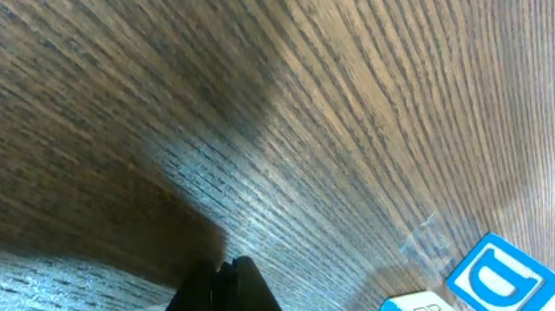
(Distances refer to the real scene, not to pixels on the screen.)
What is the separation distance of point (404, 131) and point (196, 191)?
0.06 m

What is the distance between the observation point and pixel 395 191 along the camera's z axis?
5.09 inches

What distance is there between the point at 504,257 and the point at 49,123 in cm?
17.7

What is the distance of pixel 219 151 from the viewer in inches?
3.23

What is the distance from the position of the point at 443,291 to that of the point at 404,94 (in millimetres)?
122

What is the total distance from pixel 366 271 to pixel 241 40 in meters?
0.10

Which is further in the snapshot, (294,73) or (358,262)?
(358,262)

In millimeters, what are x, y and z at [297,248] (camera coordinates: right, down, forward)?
(5, 24, 115)

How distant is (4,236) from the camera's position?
65 millimetres

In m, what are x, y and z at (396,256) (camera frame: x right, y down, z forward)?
(0.039, 0.033, 0.152)

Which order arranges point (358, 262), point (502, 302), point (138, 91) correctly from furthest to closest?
point (502, 302), point (358, 262), point (138, 91)

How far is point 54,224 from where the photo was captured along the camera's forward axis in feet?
0.23

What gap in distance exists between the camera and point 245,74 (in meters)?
0.08

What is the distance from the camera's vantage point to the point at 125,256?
3.21 inches

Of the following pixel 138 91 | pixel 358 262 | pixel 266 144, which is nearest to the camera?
pixel 138 91

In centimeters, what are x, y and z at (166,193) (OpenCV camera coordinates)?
(-2.1, 0.7, 8.0)

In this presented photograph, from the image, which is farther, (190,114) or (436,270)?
(436,270)

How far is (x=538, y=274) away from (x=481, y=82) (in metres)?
0.09

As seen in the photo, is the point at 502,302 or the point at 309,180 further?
the point at 502,302

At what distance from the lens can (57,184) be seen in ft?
0.21

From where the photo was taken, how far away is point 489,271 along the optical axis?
182mm

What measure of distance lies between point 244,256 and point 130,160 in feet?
0.12

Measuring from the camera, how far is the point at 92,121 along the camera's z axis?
0.06 m
